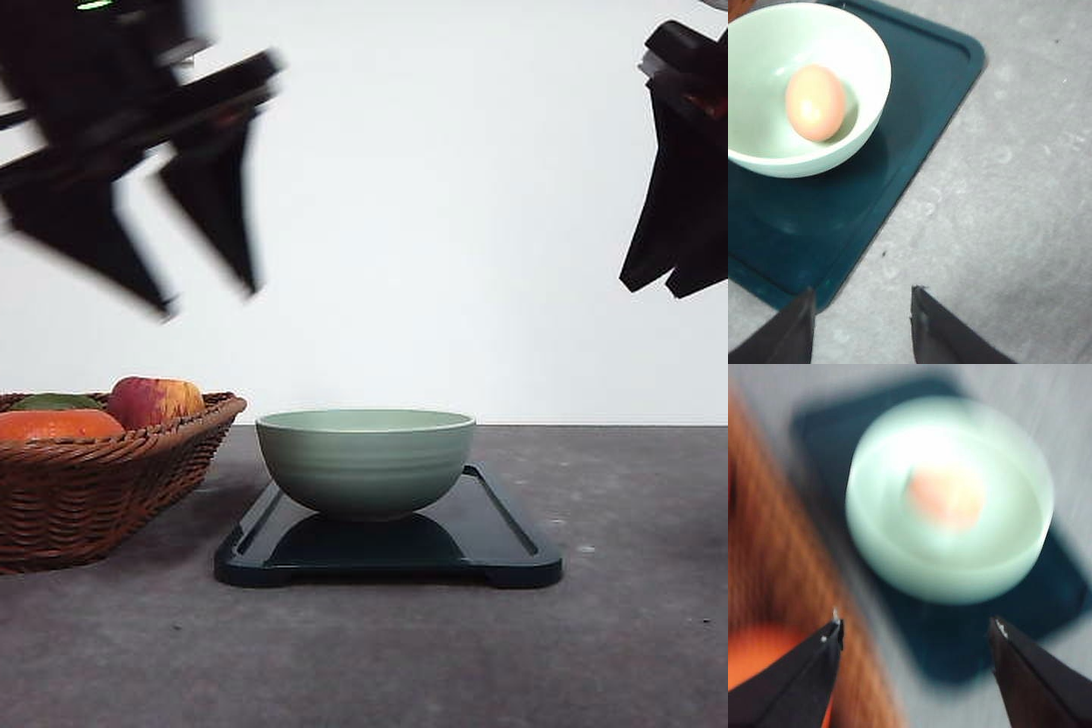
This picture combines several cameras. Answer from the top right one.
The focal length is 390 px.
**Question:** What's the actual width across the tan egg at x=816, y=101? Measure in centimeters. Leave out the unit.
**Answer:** 4.2

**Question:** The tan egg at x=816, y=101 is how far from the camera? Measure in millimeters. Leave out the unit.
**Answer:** 277

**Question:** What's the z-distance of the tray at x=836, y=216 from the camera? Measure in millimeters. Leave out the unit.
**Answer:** 279

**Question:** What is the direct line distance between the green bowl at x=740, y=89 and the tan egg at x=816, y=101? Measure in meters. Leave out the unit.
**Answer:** 0.063

